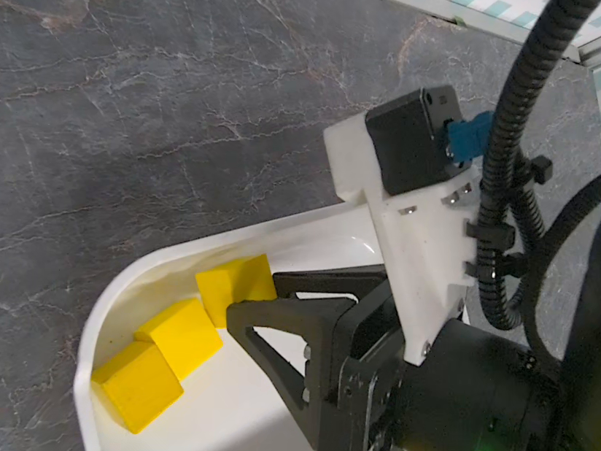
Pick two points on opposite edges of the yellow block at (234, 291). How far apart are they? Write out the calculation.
Physical size ≈ 3.7 cm
Edges: (202, 304), (272, 278)
Size in the image = √((272 - 202)² + (304 - 278)²) = 75 px
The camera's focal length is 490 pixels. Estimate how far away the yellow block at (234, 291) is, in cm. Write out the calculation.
Depth = focal length × physical size / size in the image = 490 × 3.7 / 75 = 24.2 cm
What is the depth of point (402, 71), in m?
0.44
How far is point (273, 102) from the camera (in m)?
0.35
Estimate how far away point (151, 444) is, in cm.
26.5
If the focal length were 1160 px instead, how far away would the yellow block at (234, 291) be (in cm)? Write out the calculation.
Depth = focal length × physical size / size in the image = 1160 × 3.7 / 75 = 57.2 cm
